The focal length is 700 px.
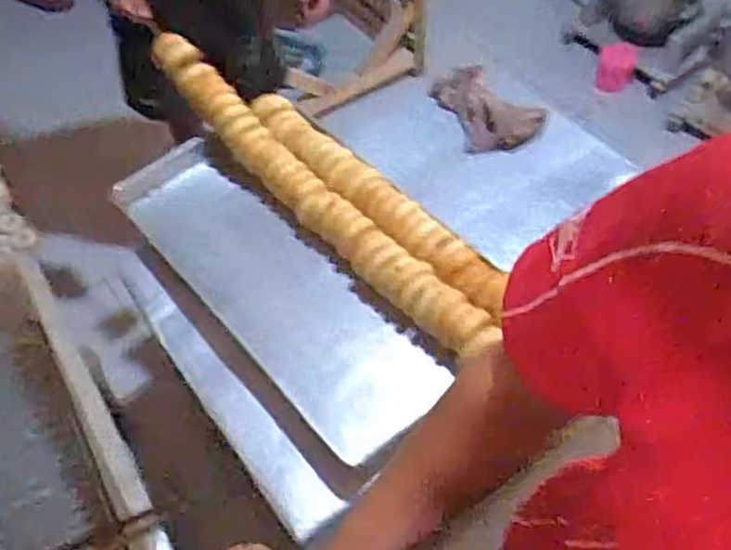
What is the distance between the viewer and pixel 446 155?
4.085 feet

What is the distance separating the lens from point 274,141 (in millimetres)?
1230

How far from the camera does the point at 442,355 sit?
997 mm

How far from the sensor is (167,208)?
1216 mm

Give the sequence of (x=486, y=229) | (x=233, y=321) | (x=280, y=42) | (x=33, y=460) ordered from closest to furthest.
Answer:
(x=33, y=460) < (x=233, y=321) < (x=486, y=229) < (x=280, y=42)

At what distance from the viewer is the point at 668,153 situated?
2.395 metres

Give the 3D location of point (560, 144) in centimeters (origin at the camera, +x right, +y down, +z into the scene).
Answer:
(35.7, -23.8, 127.4)

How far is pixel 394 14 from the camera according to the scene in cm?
243.4

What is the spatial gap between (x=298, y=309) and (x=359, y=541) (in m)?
0.557

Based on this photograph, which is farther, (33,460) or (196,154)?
(196,154)

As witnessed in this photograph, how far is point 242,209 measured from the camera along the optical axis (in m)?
1.217

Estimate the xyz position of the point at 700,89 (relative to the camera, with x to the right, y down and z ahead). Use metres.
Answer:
(1.120, -0.618, 2.329)

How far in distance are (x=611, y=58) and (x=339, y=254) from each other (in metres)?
1.646

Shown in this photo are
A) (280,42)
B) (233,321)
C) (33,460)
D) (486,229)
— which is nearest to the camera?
(33,460)

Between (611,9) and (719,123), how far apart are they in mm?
555

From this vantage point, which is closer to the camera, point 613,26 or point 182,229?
point 182,229

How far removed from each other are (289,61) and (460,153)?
1.273m

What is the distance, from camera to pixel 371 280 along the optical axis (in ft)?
3.467

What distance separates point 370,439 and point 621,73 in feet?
6.286

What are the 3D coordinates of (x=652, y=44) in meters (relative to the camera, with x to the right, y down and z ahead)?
(0.940, -0.755, 2.282)

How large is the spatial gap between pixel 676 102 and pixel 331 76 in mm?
1172

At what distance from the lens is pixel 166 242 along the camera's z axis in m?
1.182

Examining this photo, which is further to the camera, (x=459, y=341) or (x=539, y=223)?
(x=539, y=223)
